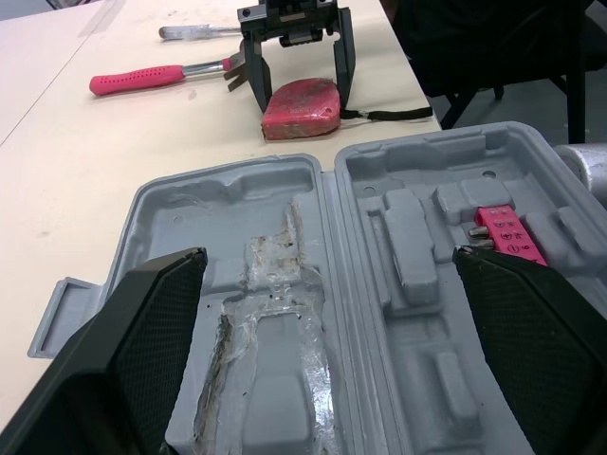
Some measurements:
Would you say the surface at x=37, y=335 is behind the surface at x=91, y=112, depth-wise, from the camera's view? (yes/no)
no
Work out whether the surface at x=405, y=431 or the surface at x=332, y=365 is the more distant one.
surface at x=332, y=365
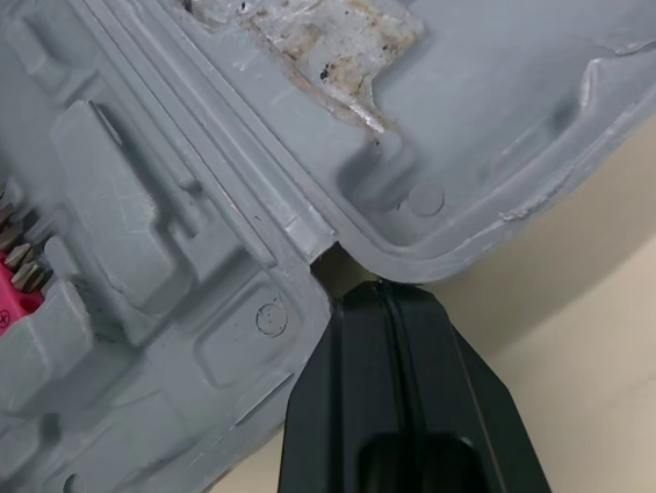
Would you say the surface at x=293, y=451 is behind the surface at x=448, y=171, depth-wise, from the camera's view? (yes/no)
no
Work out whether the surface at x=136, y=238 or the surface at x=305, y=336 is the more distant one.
surface at x=136, y=238
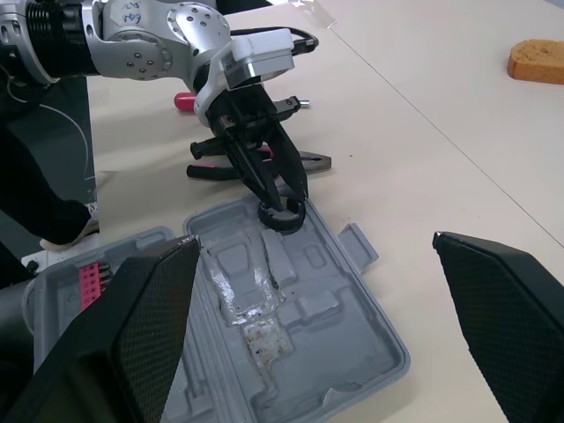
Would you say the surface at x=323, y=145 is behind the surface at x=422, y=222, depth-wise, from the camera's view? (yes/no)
yes
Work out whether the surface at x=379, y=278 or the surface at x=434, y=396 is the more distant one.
surface at x=379, y=278
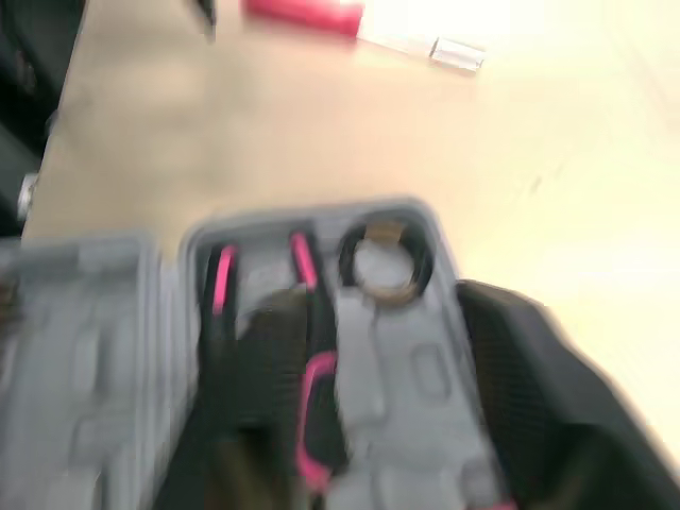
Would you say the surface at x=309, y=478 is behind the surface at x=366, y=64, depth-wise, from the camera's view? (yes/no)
no
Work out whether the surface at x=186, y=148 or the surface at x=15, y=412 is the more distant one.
surface at x=186, y=148
